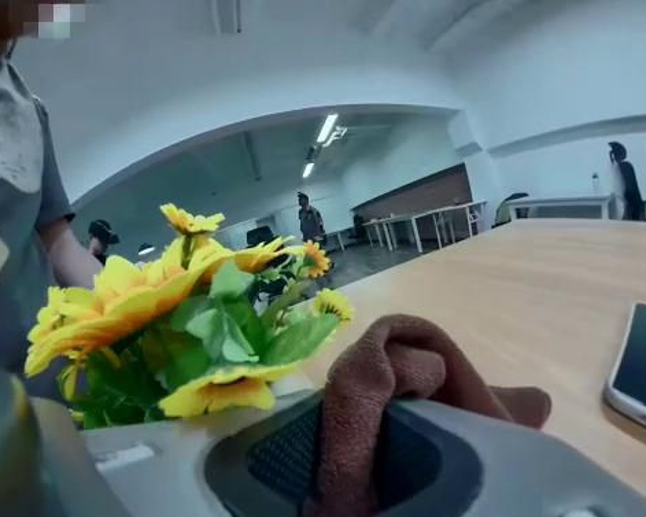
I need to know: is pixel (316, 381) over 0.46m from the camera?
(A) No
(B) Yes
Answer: A
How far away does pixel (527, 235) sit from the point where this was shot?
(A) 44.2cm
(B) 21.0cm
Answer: A
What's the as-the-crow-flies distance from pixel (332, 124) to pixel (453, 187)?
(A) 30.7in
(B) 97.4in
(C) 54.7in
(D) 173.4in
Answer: B
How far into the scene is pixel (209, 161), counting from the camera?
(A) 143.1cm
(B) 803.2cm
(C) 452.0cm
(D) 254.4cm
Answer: C
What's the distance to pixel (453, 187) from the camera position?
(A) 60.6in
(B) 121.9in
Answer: B
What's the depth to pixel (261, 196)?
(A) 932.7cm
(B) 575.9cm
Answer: B
